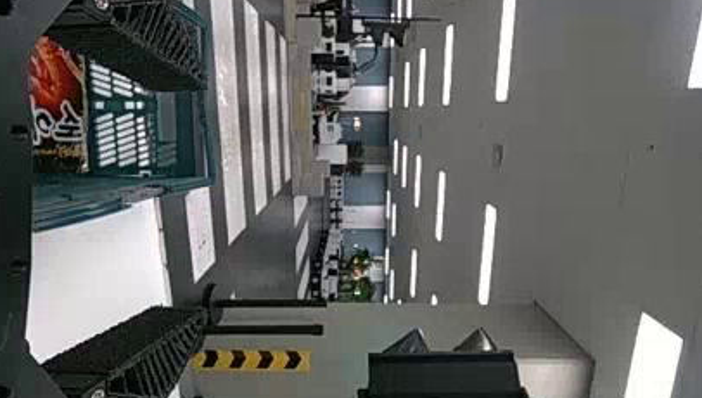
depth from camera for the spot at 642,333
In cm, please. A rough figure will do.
207 centimeters.

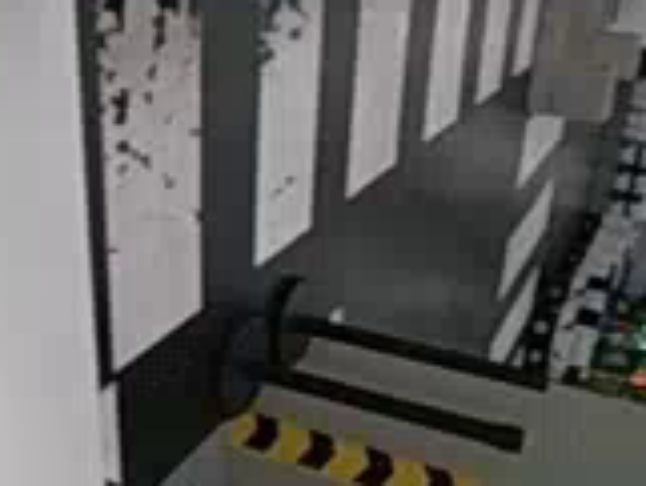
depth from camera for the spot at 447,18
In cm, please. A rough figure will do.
405 centimeters.

